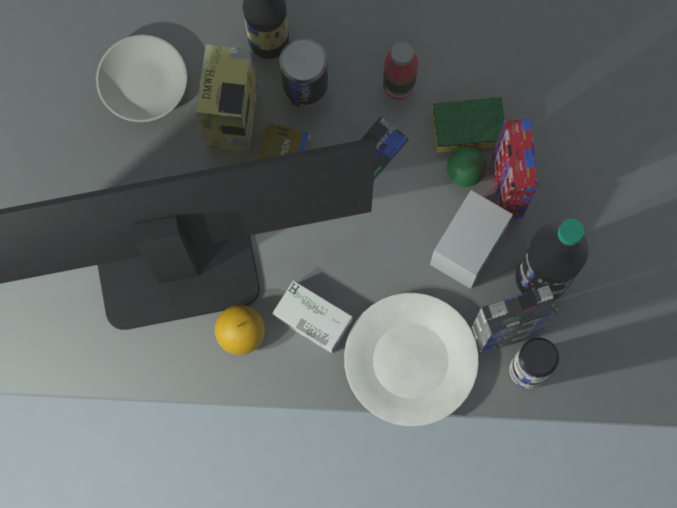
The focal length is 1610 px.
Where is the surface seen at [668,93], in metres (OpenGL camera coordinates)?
(0.479, 0.233, -2.340)

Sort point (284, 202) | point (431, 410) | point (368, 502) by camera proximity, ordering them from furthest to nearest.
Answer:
point (368, 502) > point (431, 410) > point (284, 202)

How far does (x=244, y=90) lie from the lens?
2.158 metres

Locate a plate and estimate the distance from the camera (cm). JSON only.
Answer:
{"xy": [411, 359], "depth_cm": 225.7}

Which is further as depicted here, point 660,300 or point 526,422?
point 526,422

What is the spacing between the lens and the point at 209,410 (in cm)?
311.8

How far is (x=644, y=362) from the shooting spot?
226.0cm

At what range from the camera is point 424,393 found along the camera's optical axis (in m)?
2.248

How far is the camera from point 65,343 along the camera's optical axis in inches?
89.27

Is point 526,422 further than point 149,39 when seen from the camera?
Yes

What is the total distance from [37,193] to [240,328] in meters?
0.369

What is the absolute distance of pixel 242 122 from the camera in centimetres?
217.7

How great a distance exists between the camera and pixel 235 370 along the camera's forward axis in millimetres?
2259

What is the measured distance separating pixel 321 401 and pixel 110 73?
56.6 cm

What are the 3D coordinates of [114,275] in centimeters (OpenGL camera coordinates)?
(-31.7, -3.0, -227.7)

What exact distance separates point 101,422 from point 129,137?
3.087 ft

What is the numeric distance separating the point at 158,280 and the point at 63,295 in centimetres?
14.4

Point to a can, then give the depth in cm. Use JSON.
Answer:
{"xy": [304, 73], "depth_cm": 222.0}

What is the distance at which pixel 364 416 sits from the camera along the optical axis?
10.219 feet
